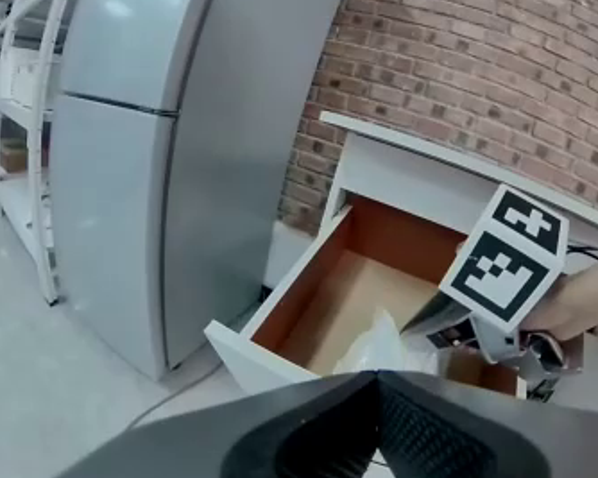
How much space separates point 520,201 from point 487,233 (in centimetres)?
5.5

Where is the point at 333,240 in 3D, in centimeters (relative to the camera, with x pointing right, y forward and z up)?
(5.2, 40.9, -0.3)

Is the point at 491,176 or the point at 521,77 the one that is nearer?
the point at 491,176

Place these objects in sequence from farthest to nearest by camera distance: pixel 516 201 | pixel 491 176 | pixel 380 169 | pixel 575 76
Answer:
pixel 575 76
pixel 380 169
pixel 491 176
pixel 516 201

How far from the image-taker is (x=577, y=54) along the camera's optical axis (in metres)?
0.47

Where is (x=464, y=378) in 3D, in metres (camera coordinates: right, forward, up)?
(0.223, 0.305, -0.203)

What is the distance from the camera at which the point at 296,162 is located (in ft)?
3.34

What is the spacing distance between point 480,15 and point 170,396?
153.0 centimetres

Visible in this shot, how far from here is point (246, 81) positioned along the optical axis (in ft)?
1.98

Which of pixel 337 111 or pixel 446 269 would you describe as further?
pixel 337 111

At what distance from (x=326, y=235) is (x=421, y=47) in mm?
791

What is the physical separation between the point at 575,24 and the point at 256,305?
1.61 meters

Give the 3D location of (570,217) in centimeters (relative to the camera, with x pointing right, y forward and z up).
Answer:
(33.5, 22.9, 3.1)

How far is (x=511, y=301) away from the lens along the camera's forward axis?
14.5 cm

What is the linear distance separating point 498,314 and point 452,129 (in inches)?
31.11

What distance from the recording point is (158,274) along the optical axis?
60.4cm

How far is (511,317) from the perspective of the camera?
0.480 ft

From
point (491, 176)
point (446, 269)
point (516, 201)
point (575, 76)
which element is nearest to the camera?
point (516, 201)

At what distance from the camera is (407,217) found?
0.40 m

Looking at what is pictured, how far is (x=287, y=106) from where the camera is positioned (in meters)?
0.80

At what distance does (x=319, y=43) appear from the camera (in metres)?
0.78

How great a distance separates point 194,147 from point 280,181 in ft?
1.43

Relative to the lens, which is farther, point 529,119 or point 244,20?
point 529,119
